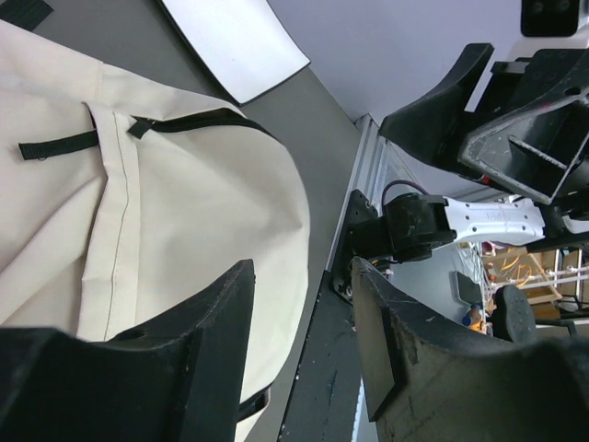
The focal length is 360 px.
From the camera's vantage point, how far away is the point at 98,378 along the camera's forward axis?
0.044 m

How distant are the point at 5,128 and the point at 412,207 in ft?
1.369

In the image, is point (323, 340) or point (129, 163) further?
point (323, 340)

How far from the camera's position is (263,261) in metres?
0.314

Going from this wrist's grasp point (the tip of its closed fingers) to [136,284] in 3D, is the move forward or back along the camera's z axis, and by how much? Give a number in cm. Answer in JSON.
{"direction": "forward", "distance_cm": 11.5}

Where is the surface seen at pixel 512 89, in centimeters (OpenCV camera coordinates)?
(16.3, -10.1, 27.2)

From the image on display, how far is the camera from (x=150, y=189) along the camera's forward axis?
295mm

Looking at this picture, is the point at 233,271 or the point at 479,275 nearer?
the point at 233,271

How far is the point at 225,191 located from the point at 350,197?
312 millimetres

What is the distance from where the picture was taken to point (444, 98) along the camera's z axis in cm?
26.7

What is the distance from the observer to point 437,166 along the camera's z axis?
28.9 centimetres

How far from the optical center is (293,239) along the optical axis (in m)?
0.330

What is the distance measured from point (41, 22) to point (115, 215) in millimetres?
201

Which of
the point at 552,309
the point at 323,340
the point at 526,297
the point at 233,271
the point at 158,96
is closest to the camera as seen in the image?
the point at 233,271

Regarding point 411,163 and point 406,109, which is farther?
point 411,163

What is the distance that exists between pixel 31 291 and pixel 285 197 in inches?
8.03

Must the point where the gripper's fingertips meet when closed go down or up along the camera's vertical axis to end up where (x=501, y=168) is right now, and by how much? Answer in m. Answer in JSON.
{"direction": "up", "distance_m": 0.051}

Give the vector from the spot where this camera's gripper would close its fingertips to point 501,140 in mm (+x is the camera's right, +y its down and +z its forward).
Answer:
(114, -65, 54)

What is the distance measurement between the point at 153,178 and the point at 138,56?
162 millimetres

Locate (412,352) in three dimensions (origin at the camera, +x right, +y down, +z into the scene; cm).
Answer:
(2.1, 2.4, 6.5)

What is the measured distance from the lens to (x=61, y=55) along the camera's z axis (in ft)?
0.944

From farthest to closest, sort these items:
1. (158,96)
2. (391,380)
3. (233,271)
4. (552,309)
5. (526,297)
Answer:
1. (552,309)
2. (526,297)
3. (158,96)
4. (233,271)
5. (391,380)

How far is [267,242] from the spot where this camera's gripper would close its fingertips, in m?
0.175

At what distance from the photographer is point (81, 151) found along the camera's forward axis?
0.838 feet

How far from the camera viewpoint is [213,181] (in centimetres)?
32.9

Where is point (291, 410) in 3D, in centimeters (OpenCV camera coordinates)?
(-0.9, 20.9, 39.6)

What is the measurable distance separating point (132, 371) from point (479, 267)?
112.4 centimetres
